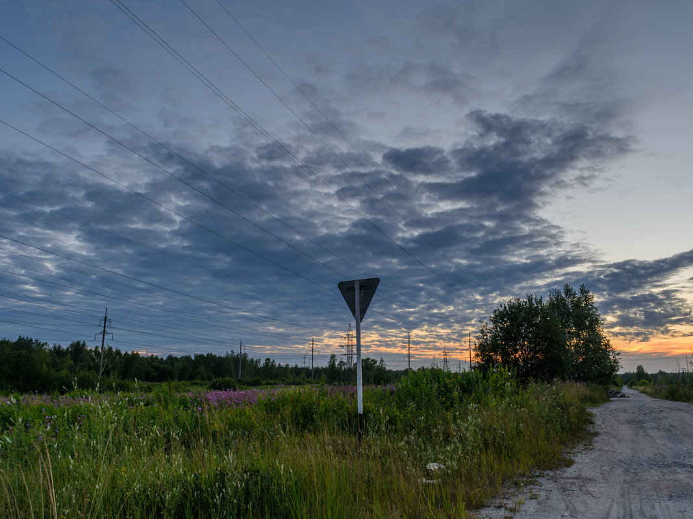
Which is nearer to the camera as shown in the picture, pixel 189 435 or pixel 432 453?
pixel 432 453

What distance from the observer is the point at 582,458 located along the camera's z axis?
934 centimetres

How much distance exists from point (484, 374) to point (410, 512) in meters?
25.3

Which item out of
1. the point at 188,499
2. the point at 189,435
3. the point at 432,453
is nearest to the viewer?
the point at 188,499

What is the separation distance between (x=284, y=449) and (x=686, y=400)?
121 feet

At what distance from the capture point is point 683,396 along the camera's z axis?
3248 centimetres

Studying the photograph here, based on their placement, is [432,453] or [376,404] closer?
[432,453]

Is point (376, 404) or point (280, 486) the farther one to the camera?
point (376, 404)

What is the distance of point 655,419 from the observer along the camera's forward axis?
16.6 metres

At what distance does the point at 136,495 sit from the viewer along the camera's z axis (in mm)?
4516

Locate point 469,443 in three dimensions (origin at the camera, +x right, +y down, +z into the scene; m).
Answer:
(2.40, 3.61, 8.00)

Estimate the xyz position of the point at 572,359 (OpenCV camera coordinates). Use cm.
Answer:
(2118, 941, 3824)

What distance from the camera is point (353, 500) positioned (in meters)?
5.27

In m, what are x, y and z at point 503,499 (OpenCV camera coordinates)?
(2.39, 3.68, 6.25)

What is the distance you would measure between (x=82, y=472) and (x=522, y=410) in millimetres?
10135

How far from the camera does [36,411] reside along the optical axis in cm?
1064

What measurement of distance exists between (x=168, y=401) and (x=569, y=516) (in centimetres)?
1071

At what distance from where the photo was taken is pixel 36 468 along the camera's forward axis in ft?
18.3

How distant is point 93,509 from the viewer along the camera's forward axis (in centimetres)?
435

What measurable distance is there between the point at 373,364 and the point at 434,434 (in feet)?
217

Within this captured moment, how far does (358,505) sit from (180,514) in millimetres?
2044

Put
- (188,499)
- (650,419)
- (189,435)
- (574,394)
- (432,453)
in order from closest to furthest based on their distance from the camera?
1. (188,499)
2. (432,453)
3. (189,435)
4. (650,419)
5. (574,394)

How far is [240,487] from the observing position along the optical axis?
474cm
